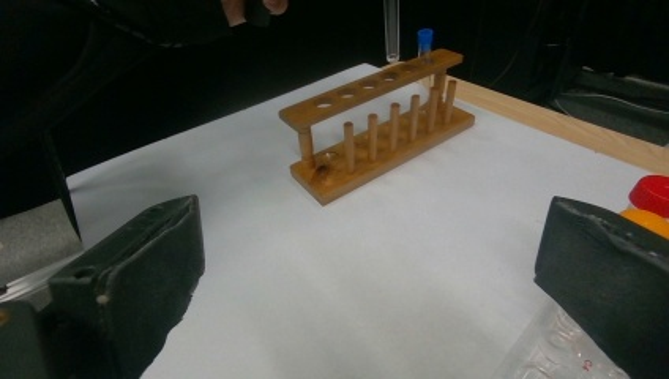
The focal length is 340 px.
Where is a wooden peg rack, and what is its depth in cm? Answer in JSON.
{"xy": [330, 171], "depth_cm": 37.5}
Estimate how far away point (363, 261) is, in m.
0.300
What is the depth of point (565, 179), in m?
0.359
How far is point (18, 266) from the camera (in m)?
1.147
